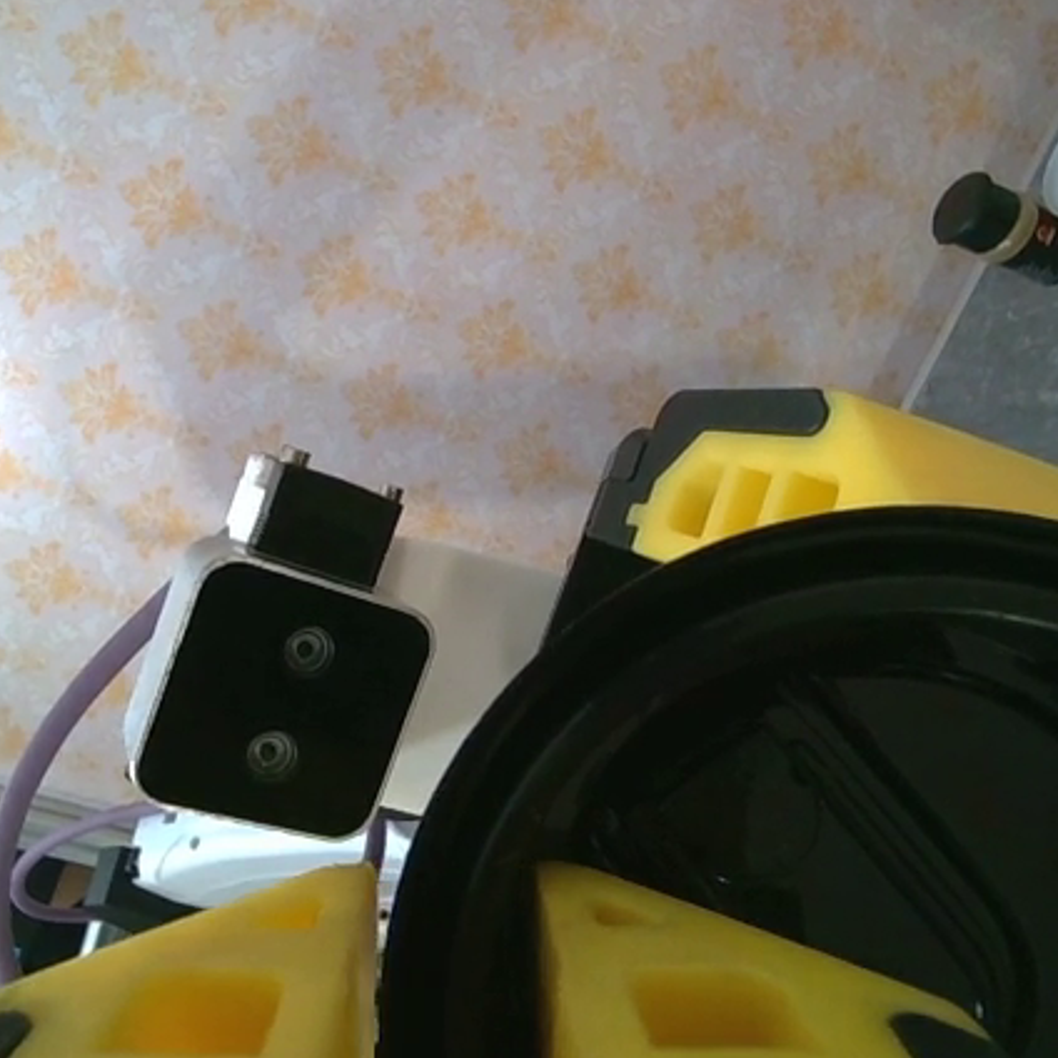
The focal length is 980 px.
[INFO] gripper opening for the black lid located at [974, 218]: 0.041 m
